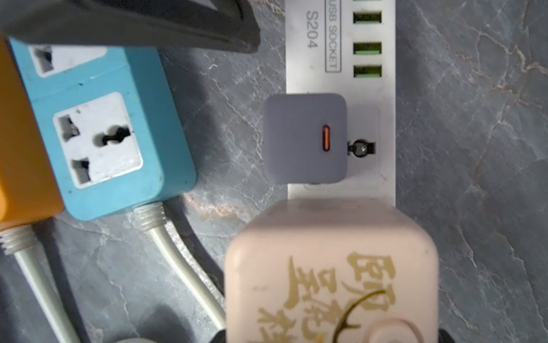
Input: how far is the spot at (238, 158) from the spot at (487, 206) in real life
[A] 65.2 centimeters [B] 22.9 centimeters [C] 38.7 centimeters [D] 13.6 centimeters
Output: D
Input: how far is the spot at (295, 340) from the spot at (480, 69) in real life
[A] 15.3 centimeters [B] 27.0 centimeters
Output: A
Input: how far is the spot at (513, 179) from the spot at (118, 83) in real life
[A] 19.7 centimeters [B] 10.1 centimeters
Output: A
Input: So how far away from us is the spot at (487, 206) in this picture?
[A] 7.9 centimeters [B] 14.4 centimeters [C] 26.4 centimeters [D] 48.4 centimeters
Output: B
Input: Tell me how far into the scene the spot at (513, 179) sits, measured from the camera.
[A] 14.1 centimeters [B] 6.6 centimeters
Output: A
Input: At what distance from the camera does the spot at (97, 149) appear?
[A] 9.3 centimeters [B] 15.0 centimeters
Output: B
